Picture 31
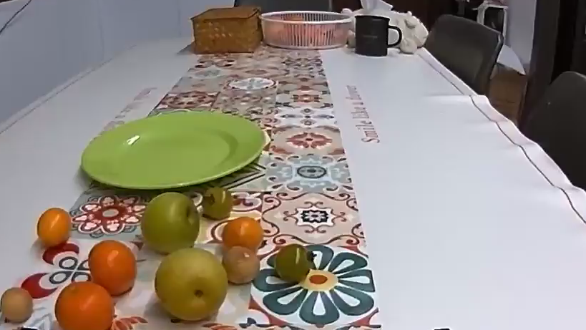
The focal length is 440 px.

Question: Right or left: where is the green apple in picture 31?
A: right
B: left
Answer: B

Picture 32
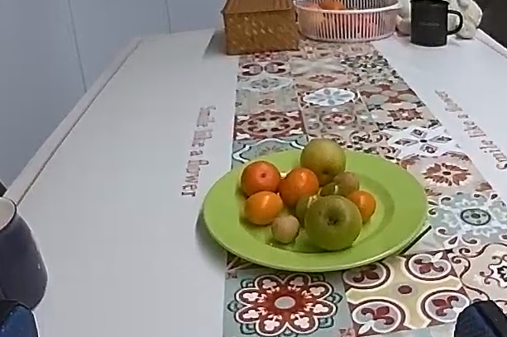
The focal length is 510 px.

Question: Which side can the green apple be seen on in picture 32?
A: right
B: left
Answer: A

